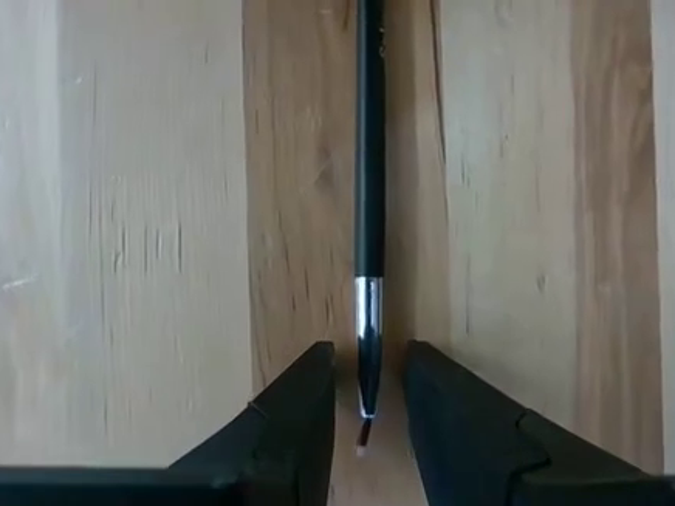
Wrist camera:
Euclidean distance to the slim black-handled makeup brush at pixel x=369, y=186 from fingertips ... 0.042 meters
